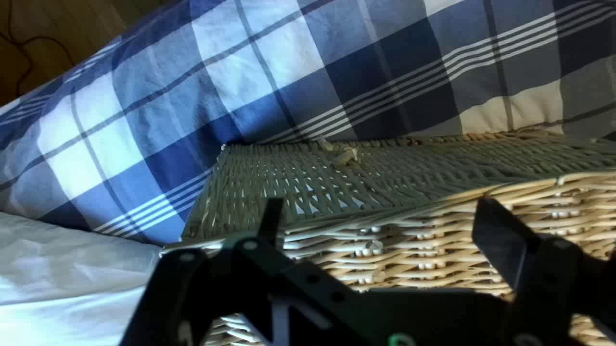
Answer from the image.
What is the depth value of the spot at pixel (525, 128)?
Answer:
0.546 metres
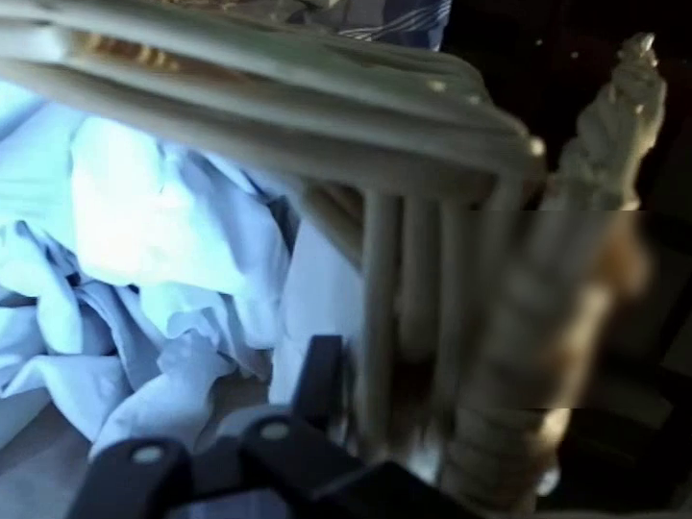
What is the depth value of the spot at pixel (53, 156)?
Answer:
0.396 metres
